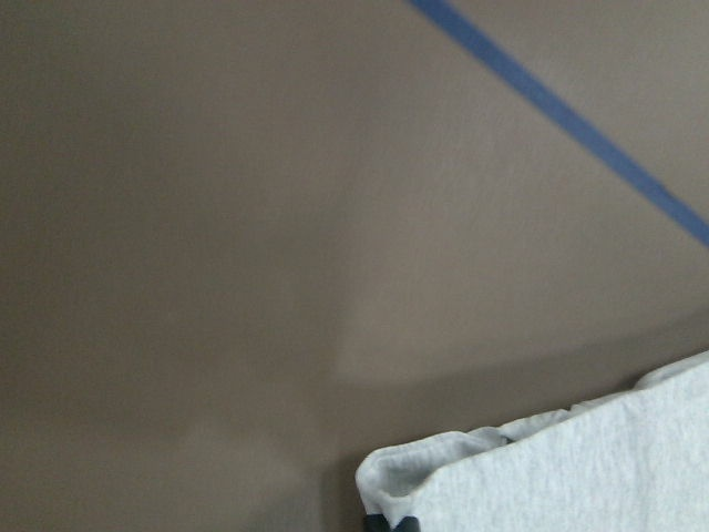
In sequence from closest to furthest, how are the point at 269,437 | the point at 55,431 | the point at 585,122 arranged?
the point at 55,431 → the point at 269,437 → the point at 585,122

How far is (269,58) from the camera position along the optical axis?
164 mm

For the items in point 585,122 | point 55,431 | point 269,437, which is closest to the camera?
point 55,431

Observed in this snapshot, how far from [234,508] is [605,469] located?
148 mm

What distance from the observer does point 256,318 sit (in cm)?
16.7

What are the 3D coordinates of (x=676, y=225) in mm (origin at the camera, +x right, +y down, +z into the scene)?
(141, -19, 226)

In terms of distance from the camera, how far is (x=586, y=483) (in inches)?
8.16

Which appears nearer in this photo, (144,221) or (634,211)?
(144,221)

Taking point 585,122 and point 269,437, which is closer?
point 269,437

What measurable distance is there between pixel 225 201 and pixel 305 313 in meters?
0.04

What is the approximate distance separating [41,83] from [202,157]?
4.7cm

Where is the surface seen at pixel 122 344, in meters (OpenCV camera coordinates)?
(-0.070, 0.022, 0.154)

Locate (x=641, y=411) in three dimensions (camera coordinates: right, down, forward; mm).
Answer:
(120, 60, 215)

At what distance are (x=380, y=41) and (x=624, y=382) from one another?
0.561ft

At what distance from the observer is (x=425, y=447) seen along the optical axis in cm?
18.4

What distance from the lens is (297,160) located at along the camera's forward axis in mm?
169

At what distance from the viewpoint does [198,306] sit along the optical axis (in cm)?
16.1

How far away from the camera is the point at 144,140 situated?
153 millimetres

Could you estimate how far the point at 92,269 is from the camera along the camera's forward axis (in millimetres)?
151

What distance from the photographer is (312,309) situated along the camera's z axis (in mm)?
173

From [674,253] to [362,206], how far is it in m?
0.15

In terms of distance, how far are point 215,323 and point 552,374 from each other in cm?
13.3

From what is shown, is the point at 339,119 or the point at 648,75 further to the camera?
the point at 648,75
